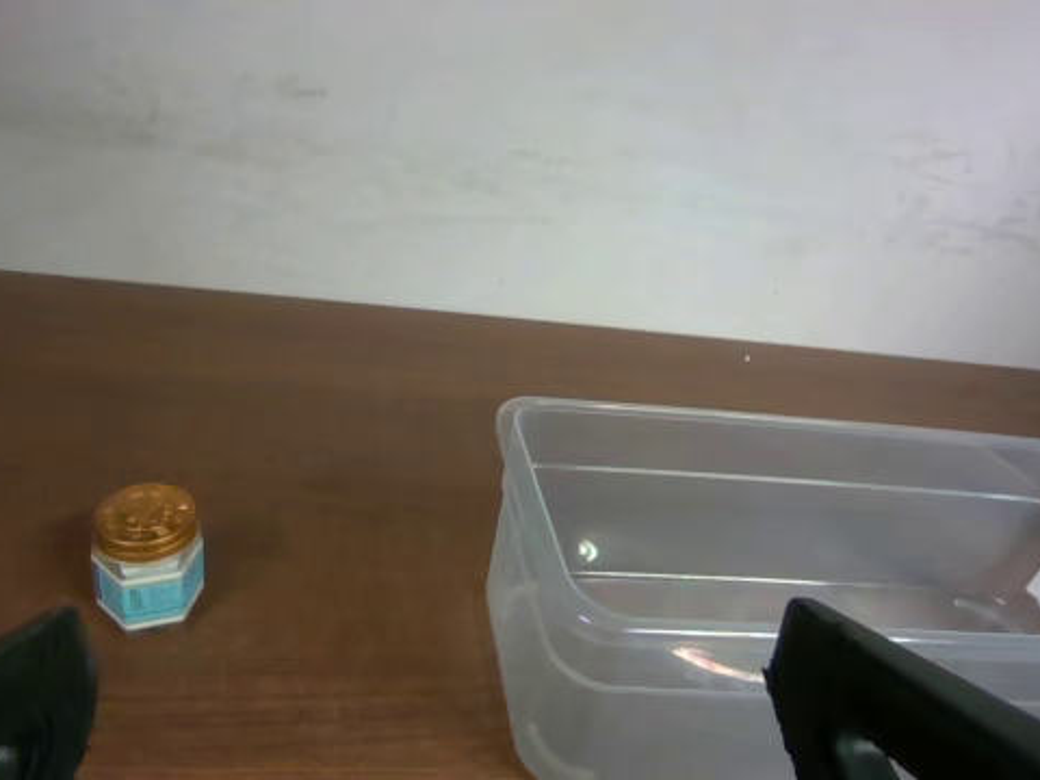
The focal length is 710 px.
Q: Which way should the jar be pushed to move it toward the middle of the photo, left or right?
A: right
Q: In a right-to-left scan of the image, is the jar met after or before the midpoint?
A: after
